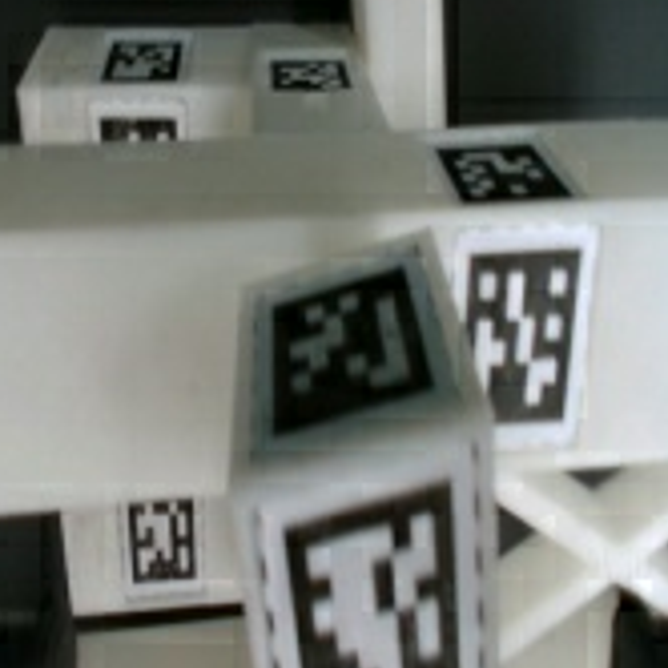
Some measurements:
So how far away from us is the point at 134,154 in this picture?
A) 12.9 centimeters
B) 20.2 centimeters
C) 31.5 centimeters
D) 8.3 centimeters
A)

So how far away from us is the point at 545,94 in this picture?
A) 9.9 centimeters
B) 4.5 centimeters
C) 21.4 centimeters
C)

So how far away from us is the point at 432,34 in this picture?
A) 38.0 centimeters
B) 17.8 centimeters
B)

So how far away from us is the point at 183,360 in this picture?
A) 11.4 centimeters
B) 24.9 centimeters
A)

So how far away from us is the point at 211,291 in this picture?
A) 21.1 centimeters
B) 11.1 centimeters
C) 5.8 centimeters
B)

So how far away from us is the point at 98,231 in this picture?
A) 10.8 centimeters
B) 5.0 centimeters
A)

